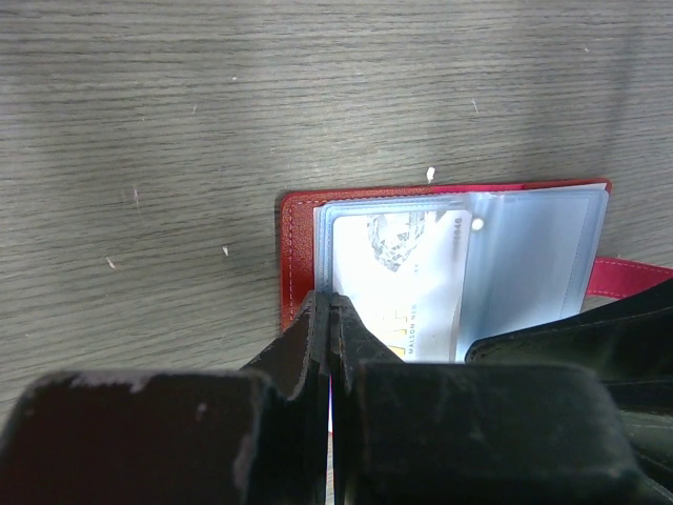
The scene depth at the sleeves at (532, 247) is 183 mm.
The scene depth at the whitish credit card at (405, 279) is 162 mm.
The scene depth at point (385, 68) is 135 mm.
The scene depth at point (605, 31) is 163 mm.
The scene depth at point (567, 59) is 160 mm.
The scene depth at point (76, 182) is 114 mm.
Relative to the camera, point (78, 64) sits at a depth of 105 mm.
Along the camera's viewing axis, point (580, 261) is 196 mm out.
